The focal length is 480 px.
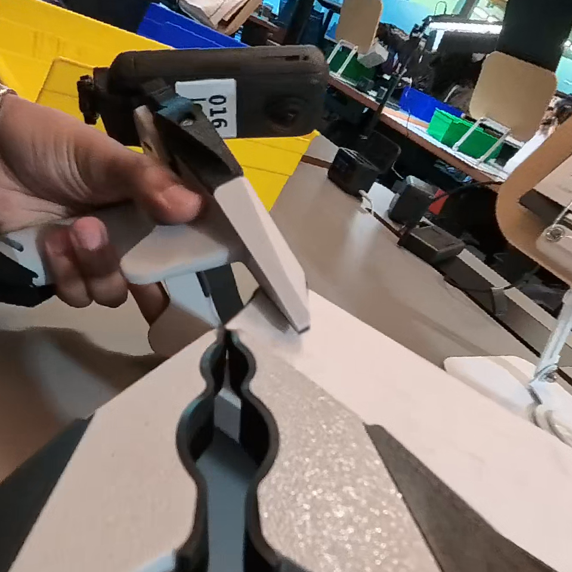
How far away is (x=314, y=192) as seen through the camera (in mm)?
776

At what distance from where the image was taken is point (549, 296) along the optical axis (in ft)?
8.333

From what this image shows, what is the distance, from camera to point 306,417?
0.309ft

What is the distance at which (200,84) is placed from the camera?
0.857 feet

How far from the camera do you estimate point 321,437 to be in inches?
3.49

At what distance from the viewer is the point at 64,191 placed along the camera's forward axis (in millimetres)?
228

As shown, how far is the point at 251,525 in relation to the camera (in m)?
0.068
